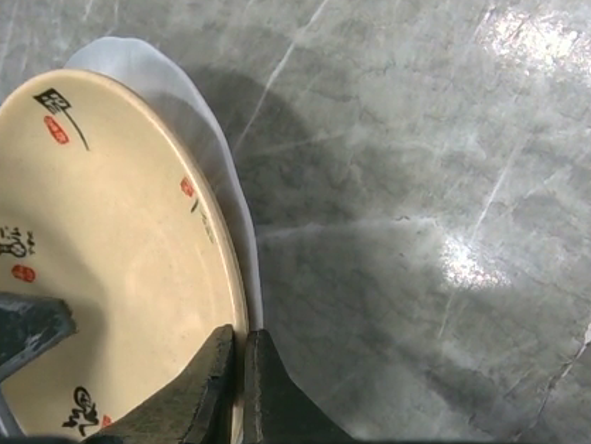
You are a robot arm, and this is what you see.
1. The tan plate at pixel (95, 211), left or right of the fingertips, and how much? Answer in meters. Digits only. Count right as positive.
-0.056
2. Tell me how much farther the gripper must advance to line up with the tan plate. Answer in meters. Digits only.
0.066
